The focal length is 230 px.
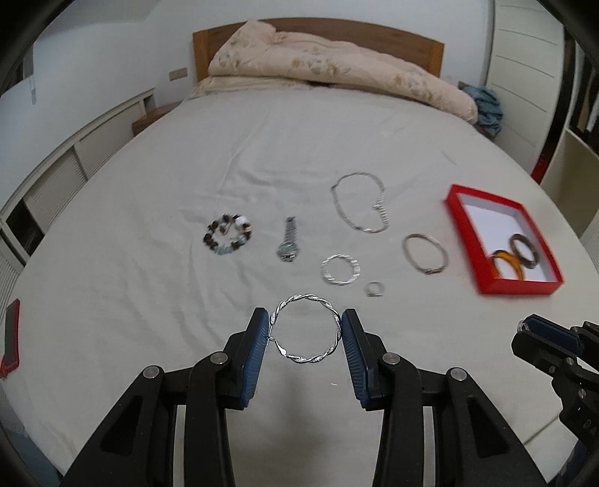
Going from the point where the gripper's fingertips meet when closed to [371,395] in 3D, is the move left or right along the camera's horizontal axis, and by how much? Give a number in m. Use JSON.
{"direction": "right", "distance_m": 0.023}

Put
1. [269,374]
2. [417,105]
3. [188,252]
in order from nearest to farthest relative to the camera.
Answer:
1. [269,374]
2. [188,252]
3. [417,105]

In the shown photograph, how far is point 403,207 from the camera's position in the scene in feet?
1.12

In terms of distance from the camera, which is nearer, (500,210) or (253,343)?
(253,343)

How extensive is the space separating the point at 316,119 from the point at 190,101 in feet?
3.02

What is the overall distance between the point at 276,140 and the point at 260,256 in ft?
1.18

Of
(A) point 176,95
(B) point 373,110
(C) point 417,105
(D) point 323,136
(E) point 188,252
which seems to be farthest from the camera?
(A) point 176,95

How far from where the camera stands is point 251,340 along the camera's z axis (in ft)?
0.30

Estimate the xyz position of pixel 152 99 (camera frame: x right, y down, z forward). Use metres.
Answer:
(-1.298, -1.329, 1.310)

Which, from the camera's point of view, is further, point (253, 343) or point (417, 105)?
point (417, 105)

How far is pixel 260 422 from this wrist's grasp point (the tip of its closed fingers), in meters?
0.12

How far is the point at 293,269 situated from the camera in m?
0.26

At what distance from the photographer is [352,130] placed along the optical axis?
56.0 centimetres

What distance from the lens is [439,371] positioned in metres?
0.18

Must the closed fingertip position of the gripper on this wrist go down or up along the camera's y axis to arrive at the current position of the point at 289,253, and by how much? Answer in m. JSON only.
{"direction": "up", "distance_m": 0.037}

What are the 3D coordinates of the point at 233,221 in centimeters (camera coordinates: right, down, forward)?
(-9.9, -4.6, 30.7)

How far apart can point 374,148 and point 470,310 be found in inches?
16.43

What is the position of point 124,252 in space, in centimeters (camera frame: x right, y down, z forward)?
(-27.6, -0.3, 27.4)

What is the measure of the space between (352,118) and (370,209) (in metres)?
0.49

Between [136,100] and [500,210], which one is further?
[136,100]

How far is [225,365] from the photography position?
0.243ft

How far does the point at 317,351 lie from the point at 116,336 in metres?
0.24

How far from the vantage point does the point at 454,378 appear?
0.06 m

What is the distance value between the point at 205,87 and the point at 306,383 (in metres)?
1.51

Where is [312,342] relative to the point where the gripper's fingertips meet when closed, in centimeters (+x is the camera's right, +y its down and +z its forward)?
(0.8, 4.9, 7.7)

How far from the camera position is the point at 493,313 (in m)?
0.22

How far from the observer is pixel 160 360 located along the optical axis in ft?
0.60
